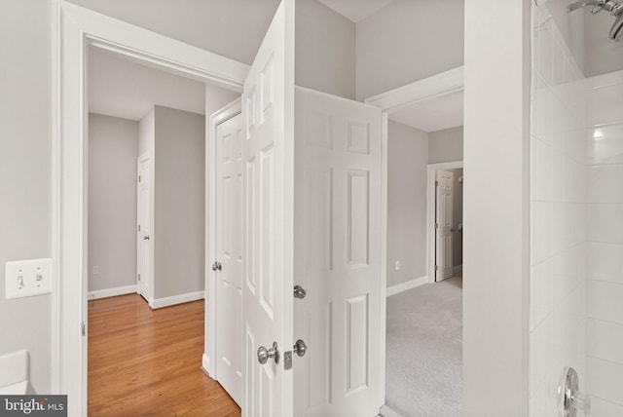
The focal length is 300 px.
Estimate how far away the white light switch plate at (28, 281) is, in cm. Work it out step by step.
Edge pixels: (5, 278), (51, 278)
Real size ≈ 16.5 cm
Size in pixels = 51 − 5 = 46 px
Depth = focal length × real size ÷ size in pixels = 300 × 16.5 ÷ 46 = 107.6 cm
